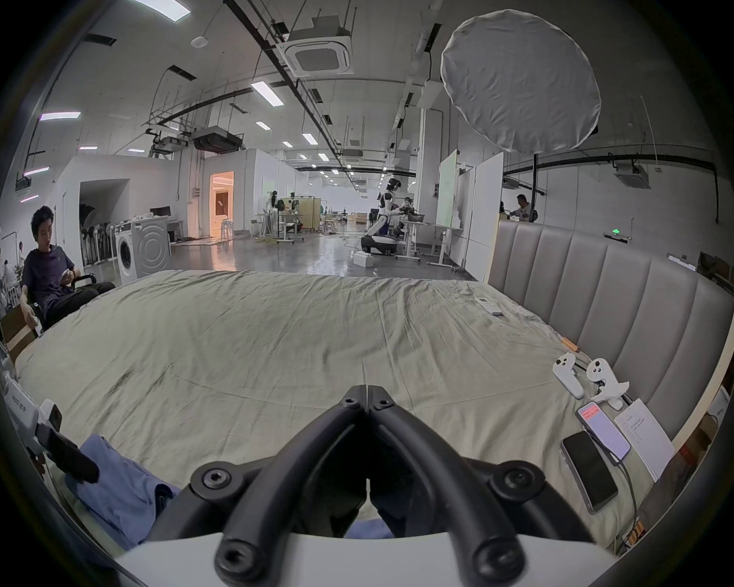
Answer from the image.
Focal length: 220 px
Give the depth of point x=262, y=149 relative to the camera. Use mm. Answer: approx. 6191 mm
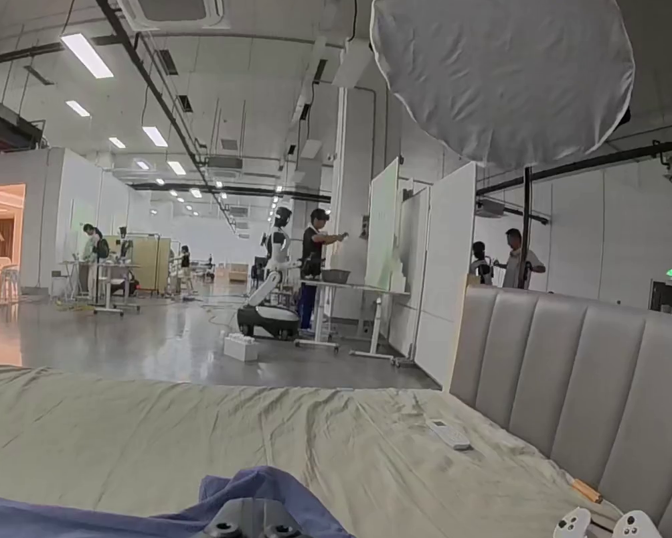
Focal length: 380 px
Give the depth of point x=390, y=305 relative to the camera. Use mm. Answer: approx. 4589 mm
